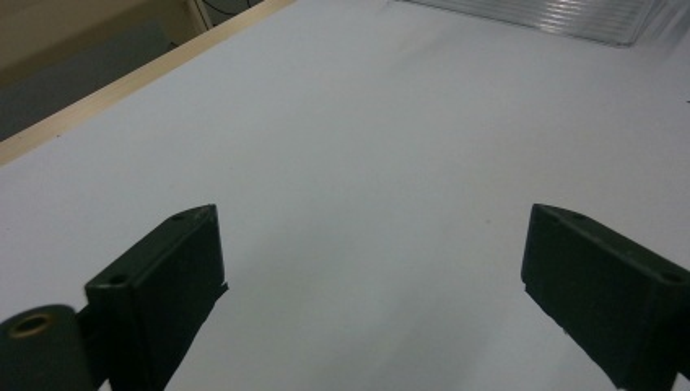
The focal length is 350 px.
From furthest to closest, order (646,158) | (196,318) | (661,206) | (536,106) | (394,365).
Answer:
1. (536,106)
2. (646,158)
3. (661,206)
4. (394,365)
5. (196,318)

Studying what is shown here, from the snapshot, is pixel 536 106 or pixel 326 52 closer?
pixel 536 106

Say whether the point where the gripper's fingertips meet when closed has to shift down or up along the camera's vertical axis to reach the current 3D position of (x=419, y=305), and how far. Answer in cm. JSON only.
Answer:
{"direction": "down", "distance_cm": 5.0}

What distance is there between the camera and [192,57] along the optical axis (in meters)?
0.427

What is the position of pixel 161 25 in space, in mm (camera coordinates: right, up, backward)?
(-963, 897, -1843)

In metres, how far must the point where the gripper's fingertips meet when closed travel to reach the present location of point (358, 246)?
0.101

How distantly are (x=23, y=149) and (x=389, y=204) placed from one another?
376 millimetres

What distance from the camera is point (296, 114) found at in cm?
30.1

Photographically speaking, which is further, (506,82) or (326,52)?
(326,52)

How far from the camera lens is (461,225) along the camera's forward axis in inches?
8.30

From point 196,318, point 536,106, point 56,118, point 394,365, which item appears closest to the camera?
point 196,318

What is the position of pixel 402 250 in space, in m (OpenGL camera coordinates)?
(0.034, -0.032, -0.206)

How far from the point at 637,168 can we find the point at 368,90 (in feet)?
0.659

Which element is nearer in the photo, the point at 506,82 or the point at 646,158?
the point at 646,158

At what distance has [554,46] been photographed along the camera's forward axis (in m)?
0.315

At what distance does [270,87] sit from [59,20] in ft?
4.597

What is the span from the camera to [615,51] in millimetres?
299

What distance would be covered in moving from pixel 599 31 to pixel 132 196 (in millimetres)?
417

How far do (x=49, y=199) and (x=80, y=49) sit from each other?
4.676 ft

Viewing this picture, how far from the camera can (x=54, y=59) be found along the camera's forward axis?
1289mm

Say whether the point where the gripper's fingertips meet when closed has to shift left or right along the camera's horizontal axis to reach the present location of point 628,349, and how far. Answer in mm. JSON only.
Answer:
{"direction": "right", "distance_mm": 44}

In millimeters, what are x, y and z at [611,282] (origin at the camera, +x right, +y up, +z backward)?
(54, -17, -70)

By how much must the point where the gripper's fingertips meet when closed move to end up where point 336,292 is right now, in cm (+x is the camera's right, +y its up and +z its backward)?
(-1.5, -4.6, -8.2)

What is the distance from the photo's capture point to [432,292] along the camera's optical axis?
0.616 ft

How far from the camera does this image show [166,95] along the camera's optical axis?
0.349 meters

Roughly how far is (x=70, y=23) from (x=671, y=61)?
1.668m

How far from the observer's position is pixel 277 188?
25.0 cm
